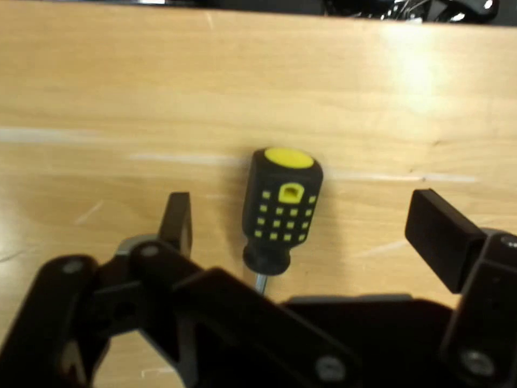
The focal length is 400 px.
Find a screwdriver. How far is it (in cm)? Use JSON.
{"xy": [286, 173], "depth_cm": 17.6}
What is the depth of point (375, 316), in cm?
8.6
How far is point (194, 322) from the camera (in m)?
0.09
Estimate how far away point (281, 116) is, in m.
0.19
